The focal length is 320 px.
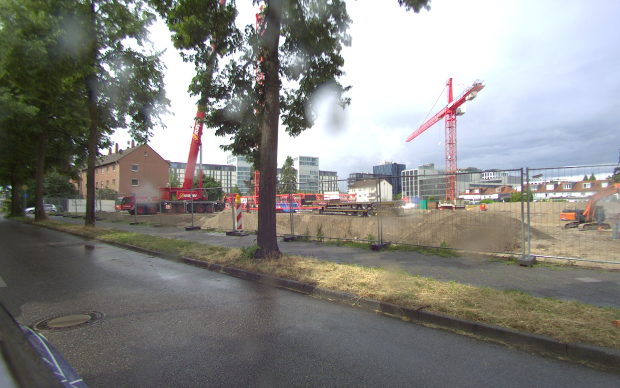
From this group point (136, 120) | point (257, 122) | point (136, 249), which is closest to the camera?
point (257, 122)

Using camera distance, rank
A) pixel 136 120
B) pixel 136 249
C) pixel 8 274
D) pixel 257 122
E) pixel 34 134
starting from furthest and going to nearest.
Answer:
1. pixel 34 134
2. pixel 136 120
3. pixel 136 249
4. pixel 257 122
5. pixel 8 274

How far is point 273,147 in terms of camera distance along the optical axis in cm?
728

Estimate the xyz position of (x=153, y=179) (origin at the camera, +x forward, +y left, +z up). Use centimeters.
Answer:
(6403, 3018, 263)

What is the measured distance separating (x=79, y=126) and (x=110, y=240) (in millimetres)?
15392

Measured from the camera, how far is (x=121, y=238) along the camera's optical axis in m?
12.5

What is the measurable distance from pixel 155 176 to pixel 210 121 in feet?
204

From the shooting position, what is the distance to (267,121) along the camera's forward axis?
7284mm

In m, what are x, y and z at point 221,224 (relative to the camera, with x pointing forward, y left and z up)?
(34.46, 8.92, -3.25)

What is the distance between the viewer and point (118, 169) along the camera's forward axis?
59.6 meters

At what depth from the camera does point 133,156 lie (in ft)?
201

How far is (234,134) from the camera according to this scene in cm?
875

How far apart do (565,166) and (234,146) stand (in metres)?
7.93

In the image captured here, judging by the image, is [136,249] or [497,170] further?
[136,249]

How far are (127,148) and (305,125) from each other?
75.5 m

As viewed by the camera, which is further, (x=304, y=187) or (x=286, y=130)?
(x=304, y=187)

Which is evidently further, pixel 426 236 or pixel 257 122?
pixel 426 236

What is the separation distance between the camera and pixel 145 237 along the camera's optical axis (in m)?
12.7

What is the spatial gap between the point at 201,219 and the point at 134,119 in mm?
26346

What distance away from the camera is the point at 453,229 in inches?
1129

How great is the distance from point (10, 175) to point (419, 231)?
40038 millimetres

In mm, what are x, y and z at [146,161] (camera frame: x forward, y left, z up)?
(63157, 31138, 5911)

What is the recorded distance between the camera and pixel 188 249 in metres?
9.50
